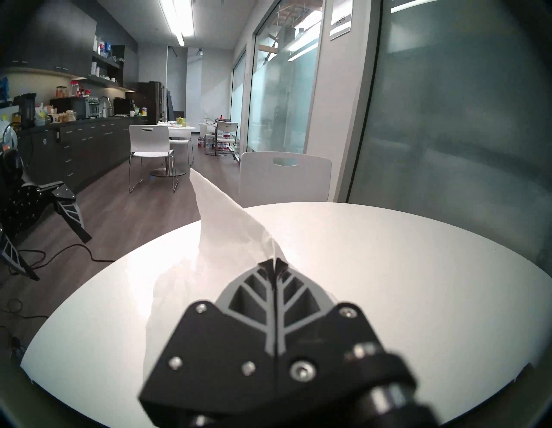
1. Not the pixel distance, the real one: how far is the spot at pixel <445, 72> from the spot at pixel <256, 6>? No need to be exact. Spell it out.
four hundred six centimetres
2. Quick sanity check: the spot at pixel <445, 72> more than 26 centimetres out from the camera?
yes
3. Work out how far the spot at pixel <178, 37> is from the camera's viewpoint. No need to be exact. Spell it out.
four hundred forty-three centimetres
